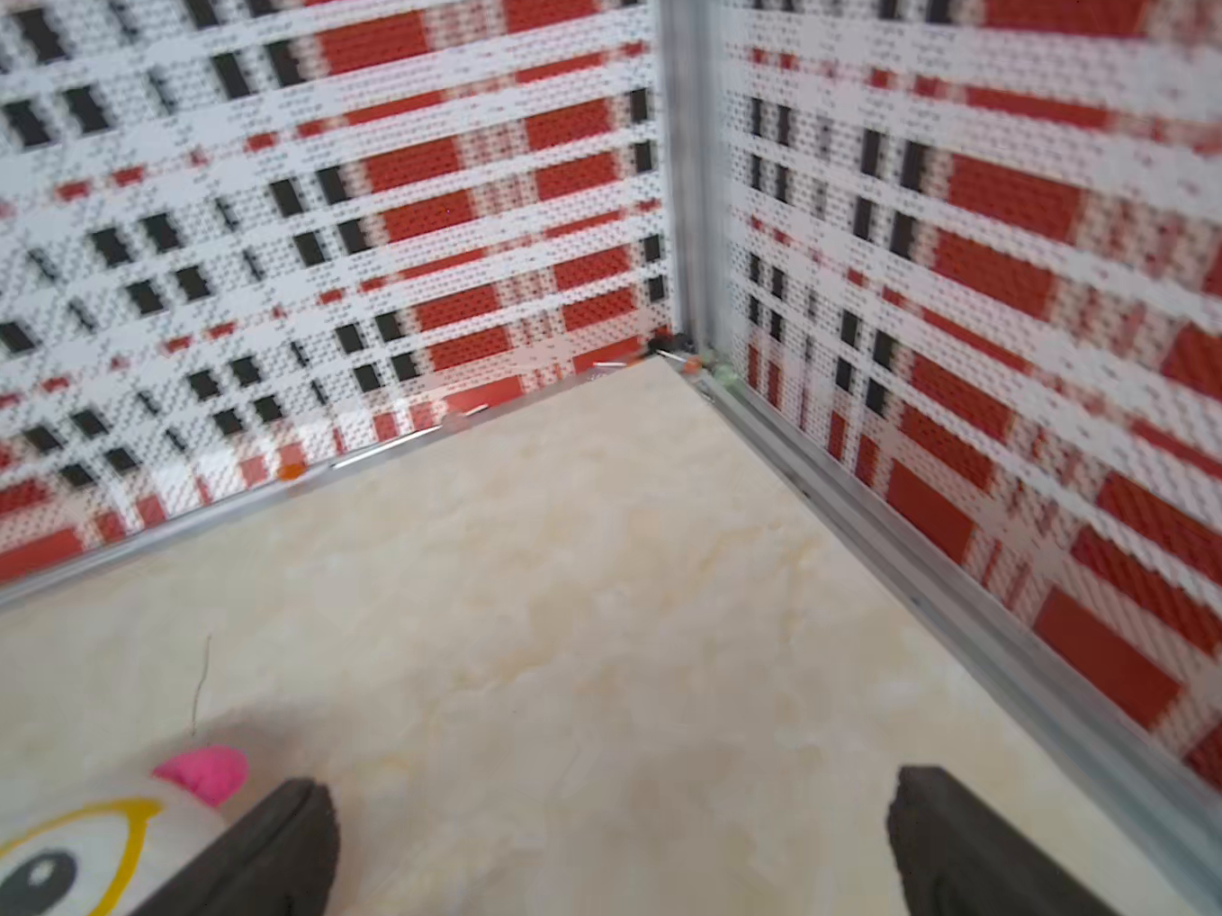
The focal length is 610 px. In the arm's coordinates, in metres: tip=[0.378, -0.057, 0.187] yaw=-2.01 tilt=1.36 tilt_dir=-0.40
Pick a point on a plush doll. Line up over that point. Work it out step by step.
Plush doll: pixel (28, 895)
Going straight down, the gripper lands: below the image
Error right in the image ≈ -0.196 m
Error up in the image ≈ 0.026 m
Image right, in the arm's axes = (cos(yaw), sin(yaw)) = (cos(-2.01), sin(-2.01)) = (-0.425, -0.905)
Image up, in the arm's axes = (-sin(yaw), cos(yaw)) = (0.905, -0.425)
Move = error right × image right + error up × image up = -0.196 × (-0.425, -0.905) + 0.026 × (0.905, -0.425) = (0.107, 0.166) m
Goal = tip + move = (0.378, -0.057) + (0.107, 0.166) = (0.485, 0.109) m
Distance to move = √(0.107² + 0.166²) = 0.197 m
Lined up before the move (within 0.02 m)? 0.197 ≥ 0.02, so no
